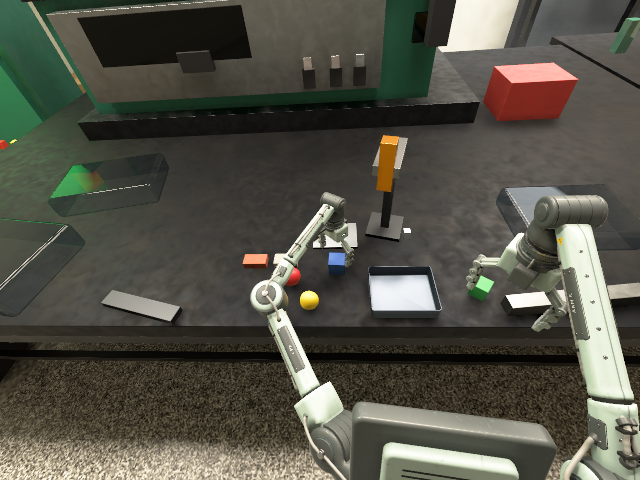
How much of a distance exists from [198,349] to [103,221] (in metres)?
0.898

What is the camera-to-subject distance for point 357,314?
1.021 meters

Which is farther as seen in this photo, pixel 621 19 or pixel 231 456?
pixel 621 19

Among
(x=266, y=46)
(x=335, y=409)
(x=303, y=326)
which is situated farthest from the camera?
(x=266, y=46)

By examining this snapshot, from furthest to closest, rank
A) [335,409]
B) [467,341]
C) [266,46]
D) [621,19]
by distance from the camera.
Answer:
[621,19]
[266,46]
[467,341]
[335,409]

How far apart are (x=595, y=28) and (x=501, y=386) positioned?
514.0cm

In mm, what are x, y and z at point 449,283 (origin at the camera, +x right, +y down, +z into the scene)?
(460, 154, 1080)

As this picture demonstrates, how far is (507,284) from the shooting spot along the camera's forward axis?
1.061 m

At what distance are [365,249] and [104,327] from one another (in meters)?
0.985

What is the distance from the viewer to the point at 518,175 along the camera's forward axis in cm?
147.5

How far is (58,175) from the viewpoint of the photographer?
1.769m

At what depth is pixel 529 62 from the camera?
248.1cm

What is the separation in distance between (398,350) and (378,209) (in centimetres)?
88.4

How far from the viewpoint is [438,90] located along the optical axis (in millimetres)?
1910

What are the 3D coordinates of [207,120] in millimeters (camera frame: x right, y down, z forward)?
(-706, -750, 1910)

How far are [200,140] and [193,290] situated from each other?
1.192 metres

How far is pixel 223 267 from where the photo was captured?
1202 millimetres

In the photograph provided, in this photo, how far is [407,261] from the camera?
1.160 m

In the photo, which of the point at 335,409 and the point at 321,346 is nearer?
the point at 335,409

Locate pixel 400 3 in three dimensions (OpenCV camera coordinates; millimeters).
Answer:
(405, -1188, 1529)

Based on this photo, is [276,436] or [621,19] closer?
[276,436]

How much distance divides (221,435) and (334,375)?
637mm

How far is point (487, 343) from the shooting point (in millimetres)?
1104
